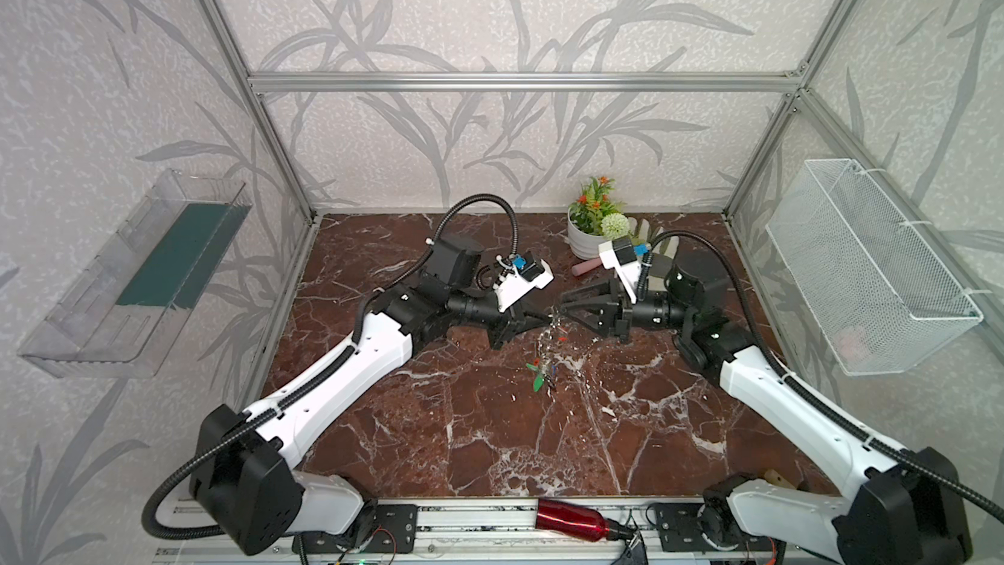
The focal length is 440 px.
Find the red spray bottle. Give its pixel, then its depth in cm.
(568, 519), 72.7 cm
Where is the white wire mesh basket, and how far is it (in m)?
(879, 307), 0.781 m
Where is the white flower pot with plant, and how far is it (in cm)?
(594, 219), 103.0 cm
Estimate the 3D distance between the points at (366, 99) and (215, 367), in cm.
65.2
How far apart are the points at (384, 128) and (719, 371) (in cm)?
88.5
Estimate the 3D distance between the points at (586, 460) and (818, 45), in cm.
94.7
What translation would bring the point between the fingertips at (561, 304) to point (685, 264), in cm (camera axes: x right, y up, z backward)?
15.5, 6.4, 9.0
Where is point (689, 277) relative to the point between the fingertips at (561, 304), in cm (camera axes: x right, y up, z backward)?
15.5, 4.7, 10.3
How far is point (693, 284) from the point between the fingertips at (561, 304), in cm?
19.3
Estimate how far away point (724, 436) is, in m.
0.854
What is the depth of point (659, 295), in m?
0.665
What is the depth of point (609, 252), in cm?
62.2
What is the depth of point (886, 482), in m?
0.405
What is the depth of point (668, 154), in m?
1.155
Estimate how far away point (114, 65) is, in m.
0.661
